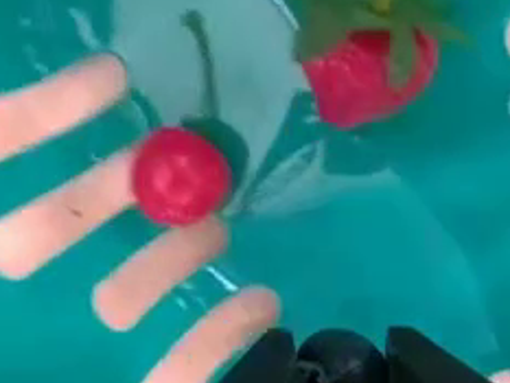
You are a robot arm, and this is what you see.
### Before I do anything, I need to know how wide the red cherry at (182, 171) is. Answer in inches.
1.0 inches.

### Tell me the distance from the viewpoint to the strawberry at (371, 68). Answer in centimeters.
15.6 centimeters.

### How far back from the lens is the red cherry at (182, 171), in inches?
7.2 inches.

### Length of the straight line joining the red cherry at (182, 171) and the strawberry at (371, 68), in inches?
2.2 inches.

